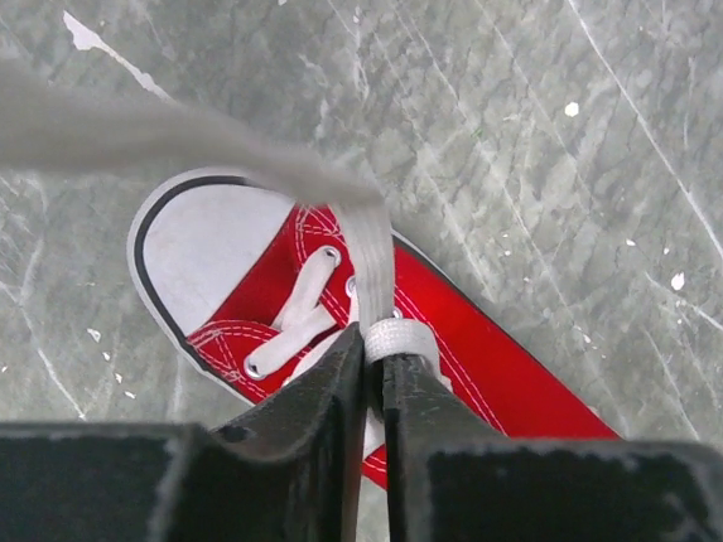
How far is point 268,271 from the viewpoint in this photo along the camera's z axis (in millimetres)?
202

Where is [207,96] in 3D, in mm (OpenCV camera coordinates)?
(-69, -79, 253)

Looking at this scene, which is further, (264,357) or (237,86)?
(237,86)

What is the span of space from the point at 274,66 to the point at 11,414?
190 millimetres

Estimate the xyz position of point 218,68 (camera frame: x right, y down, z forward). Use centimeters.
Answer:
(-6.5, -9.3, 25.4)

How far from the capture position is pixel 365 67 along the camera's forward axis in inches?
9.98

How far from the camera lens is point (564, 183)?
248 millimetres

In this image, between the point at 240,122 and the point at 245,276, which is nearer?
the point at 245,276

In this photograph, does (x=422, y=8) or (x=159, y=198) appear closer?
(x=159, y=198)

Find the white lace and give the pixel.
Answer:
(370, 238)

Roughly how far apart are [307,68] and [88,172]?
0.108 metres

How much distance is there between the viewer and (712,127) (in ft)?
0.819

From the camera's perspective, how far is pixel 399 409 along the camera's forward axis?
0.088m

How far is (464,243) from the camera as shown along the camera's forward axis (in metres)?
0.245

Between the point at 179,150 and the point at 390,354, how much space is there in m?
0.173

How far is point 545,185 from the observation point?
24.8 centimetres

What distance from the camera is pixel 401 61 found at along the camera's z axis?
254 mm
